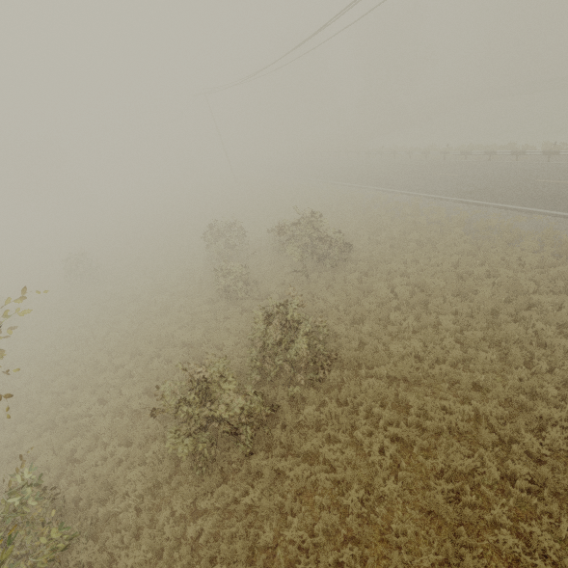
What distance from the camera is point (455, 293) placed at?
12.5 m

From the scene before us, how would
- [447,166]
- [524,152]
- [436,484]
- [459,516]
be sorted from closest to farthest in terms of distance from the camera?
[459,516], [436,484], [524,152], [447,166]

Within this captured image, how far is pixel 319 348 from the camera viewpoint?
1099 centimetres

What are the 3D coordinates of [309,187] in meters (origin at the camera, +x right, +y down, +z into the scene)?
(2.64, -10.26, 32.32)

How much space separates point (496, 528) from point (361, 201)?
69.5 ft

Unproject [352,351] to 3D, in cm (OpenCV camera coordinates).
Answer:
(240, 234, 1094)

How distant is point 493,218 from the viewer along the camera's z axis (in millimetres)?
16642

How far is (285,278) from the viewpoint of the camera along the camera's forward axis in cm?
1658

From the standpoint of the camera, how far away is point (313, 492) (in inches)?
318

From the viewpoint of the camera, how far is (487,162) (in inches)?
939

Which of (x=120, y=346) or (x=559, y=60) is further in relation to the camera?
(x=559, y=60)

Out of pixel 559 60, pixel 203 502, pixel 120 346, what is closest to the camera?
pixel 203 502

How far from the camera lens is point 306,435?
30.6 feet

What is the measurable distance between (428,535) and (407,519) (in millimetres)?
467

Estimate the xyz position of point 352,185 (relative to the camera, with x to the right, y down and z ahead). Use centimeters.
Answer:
(633, -916, 2835)

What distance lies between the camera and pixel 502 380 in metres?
9.24

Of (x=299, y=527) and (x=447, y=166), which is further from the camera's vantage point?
(x=447, y=166)

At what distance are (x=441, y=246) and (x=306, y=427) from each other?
1121 centimetres

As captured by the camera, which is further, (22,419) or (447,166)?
(447,166)

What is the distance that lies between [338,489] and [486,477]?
344 cm
